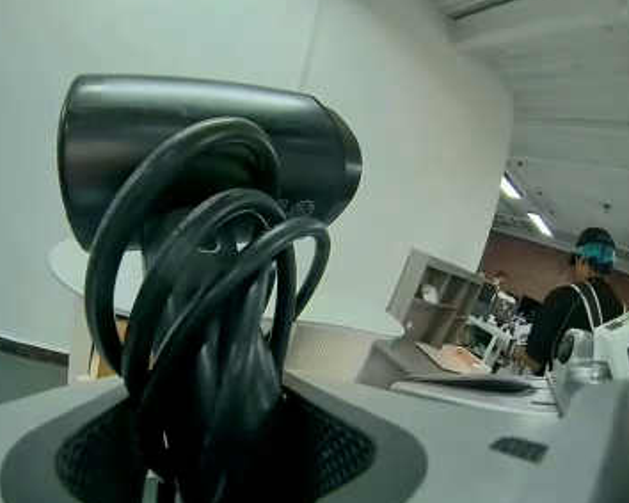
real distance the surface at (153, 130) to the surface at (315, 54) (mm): 1373
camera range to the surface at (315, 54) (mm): 1134
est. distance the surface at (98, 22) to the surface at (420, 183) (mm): 1860
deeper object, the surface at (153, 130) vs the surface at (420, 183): surface at (420, 183)
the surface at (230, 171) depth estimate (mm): 92
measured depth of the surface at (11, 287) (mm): 650
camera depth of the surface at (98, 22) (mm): 601
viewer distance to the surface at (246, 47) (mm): 956
